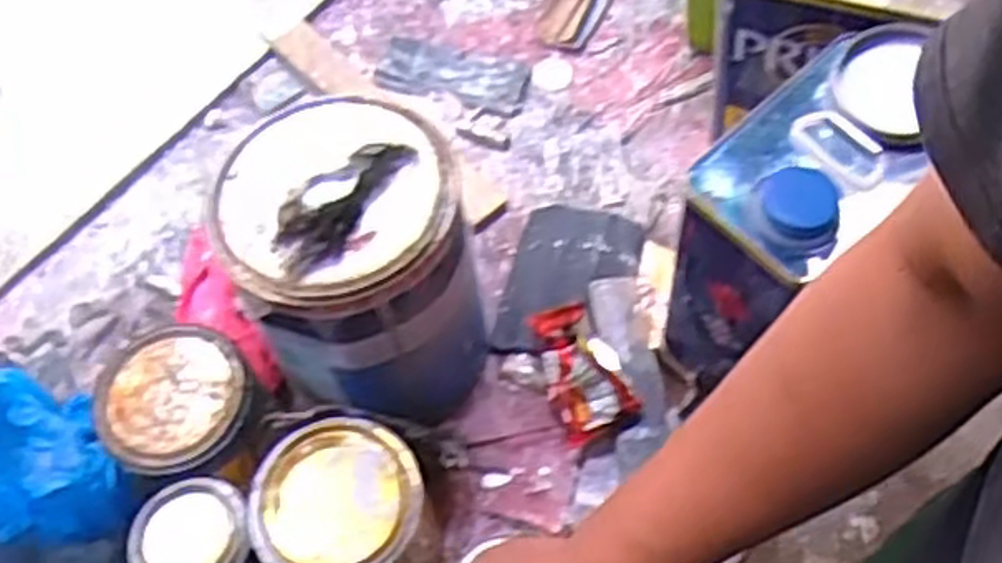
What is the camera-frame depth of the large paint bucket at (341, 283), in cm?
75.7
